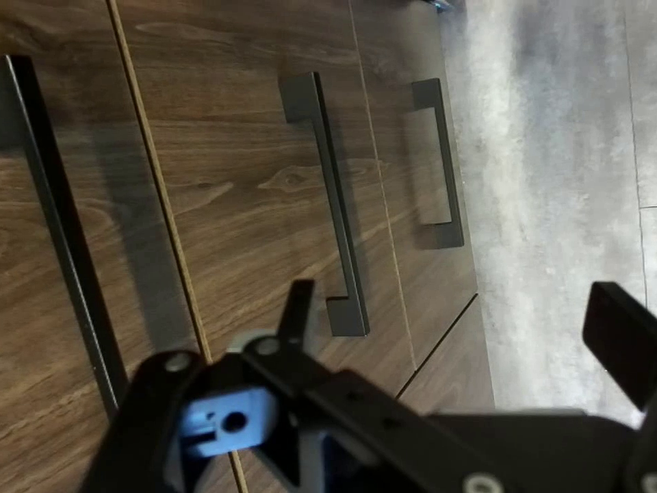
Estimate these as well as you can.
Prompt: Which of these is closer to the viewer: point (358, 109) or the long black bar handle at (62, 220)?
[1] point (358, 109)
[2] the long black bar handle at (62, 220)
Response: 2

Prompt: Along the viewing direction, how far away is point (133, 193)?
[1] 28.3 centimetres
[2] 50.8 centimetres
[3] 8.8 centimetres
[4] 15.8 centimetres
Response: 1

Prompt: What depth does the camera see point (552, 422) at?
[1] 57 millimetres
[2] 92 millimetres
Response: 2

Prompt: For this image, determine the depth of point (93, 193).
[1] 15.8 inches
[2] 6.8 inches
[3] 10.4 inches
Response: 3

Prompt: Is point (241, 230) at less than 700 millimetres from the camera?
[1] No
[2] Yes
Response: 2

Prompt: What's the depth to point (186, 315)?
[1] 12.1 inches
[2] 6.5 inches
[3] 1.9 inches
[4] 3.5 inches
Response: 1

